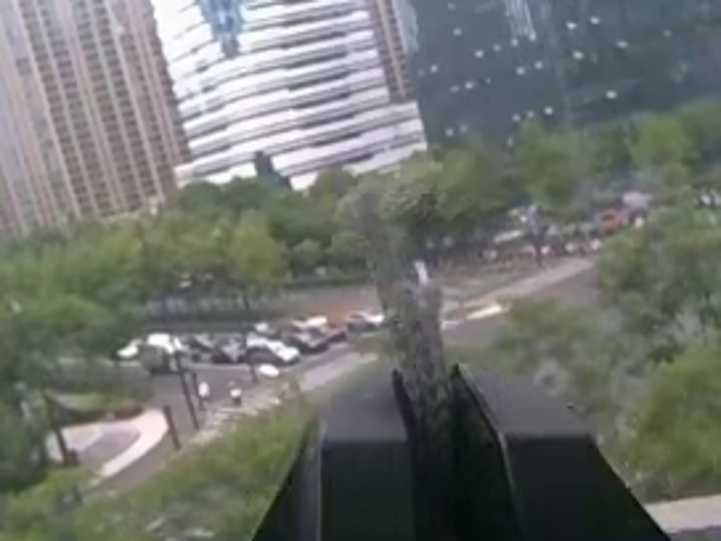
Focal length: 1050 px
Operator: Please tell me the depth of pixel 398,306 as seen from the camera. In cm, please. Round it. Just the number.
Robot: 10
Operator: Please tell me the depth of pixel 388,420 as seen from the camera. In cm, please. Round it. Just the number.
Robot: 8
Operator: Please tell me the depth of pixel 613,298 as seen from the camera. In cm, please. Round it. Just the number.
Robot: 97
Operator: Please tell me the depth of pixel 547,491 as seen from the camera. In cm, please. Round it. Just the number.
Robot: 7
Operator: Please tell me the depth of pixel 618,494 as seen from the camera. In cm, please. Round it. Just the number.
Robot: 7
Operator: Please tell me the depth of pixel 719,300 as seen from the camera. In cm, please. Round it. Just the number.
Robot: 96
